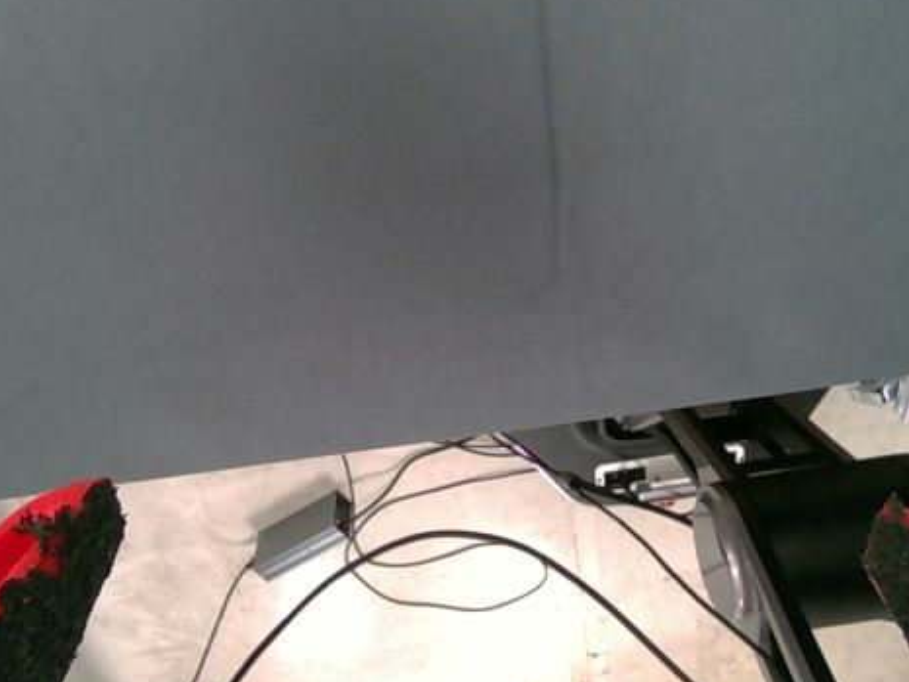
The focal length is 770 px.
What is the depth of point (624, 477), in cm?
109.4
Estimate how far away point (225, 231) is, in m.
0.27
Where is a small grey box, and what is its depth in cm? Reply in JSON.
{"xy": [317, 526], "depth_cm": 151.9}
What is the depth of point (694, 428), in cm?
79.3
